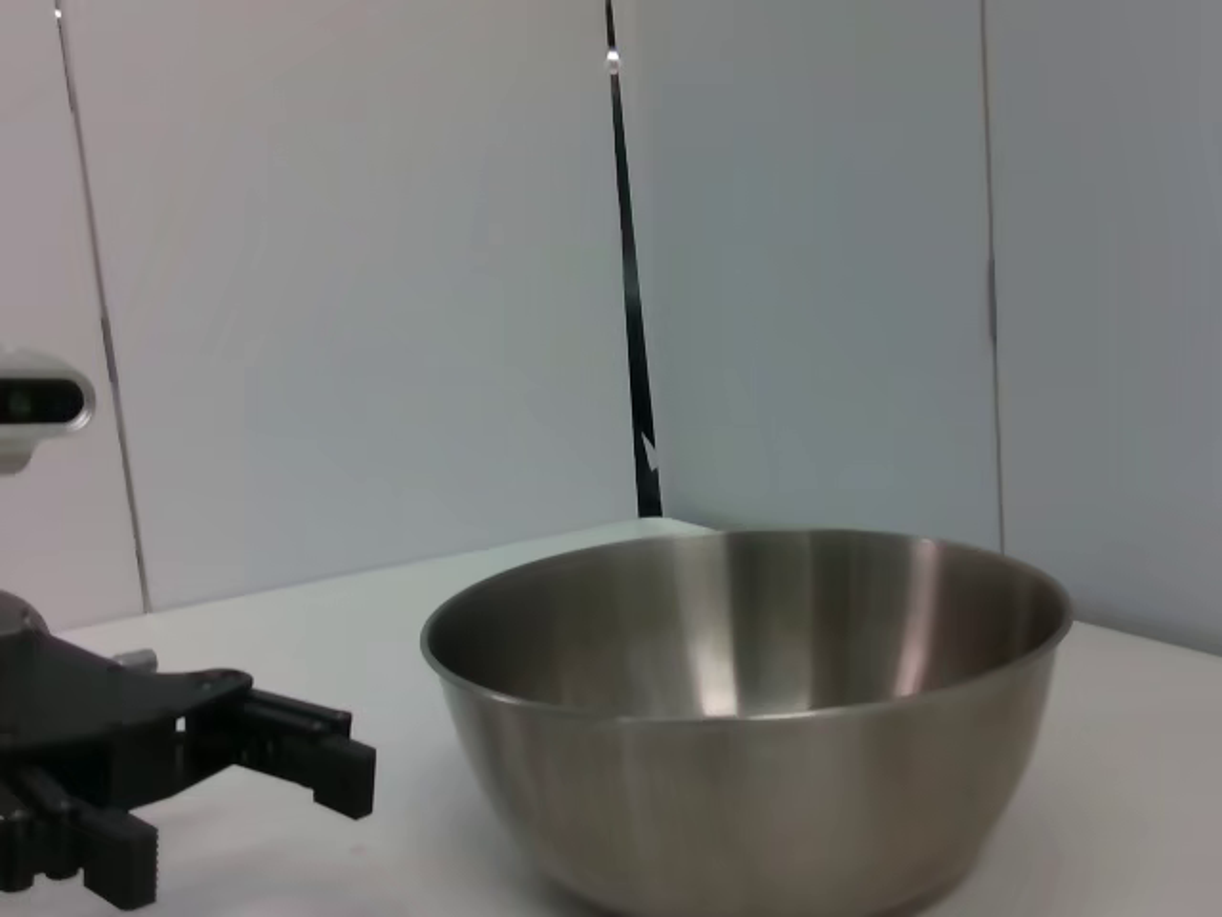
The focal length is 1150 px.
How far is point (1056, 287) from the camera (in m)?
0.62
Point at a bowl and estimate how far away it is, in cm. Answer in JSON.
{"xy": [825, 772], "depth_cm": 31.8}
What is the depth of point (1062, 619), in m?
0.37
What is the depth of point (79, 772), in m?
0.32
